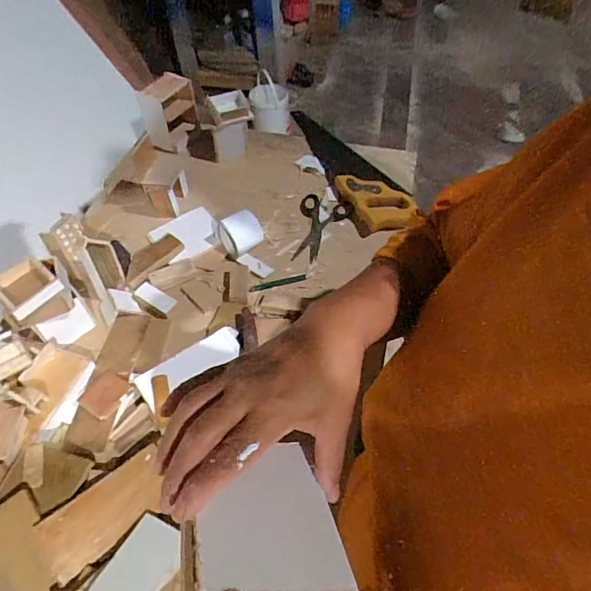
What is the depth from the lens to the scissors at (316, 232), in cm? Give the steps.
Edges: (320, 201), (309, 262)
True size across the line of sight ≈ 10.0 cm
Size in pixels = √((320 - 309)² + (262 - 201)²) = 62 px
Focal length ≈ 460 px
Depth = focal length × true size / size in pixels = 460 × 10.0 / 62 = 74.2 cm
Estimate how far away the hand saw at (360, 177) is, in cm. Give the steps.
Edges: (300, 110), (383, 231)
True size across the line of sight ≈ 27.0 cm
Size in pixels = √((383 - 300)² + (231 - 110)²) = 147 px
Depth = focal length × true size / size in pixels = 460 × 27.0 / 147 = 84.5 cm
